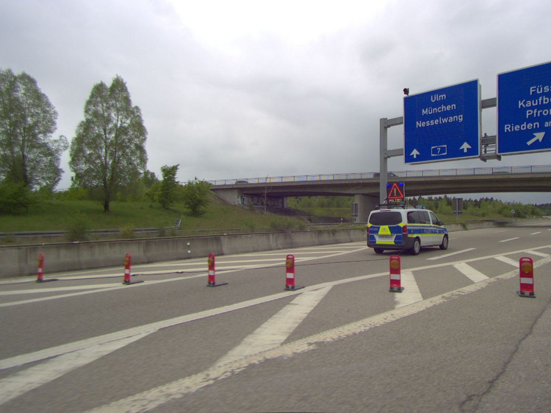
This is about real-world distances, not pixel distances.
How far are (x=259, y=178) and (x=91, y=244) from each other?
5523 centimetres

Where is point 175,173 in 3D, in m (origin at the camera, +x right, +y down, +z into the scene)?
(-14.15, -4.45, 49.04)

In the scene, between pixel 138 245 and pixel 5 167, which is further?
pixel 5 167

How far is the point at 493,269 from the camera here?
9.61 m

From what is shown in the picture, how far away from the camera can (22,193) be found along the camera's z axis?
32.4 metres

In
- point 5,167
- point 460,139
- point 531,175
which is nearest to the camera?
point 460,139

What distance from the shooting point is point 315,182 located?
202 ft

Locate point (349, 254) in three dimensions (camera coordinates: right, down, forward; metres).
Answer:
(3.13, 1.97, 14.18)

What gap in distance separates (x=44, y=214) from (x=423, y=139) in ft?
110

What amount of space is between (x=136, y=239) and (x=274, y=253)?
18.7 feet

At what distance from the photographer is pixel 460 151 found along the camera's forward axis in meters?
22.6

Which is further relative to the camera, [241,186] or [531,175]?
[241,186]

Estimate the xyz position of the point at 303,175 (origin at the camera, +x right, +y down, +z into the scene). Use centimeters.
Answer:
(528, -548, 6261)

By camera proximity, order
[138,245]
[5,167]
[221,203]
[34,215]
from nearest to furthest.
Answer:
1. [138,245]
2. [34,215]
3. [5,167]
4. [221,203]

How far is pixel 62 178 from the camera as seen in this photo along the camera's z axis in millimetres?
37911

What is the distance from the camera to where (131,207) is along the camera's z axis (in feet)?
147

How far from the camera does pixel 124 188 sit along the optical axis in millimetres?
37060

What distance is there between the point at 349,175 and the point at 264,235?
146ft

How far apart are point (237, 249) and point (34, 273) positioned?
7.62 m

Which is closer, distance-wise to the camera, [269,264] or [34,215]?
[269,264]

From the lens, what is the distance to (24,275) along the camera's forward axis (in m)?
10.2

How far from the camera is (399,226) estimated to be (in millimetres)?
13284

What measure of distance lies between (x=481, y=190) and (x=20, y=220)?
2655 inches
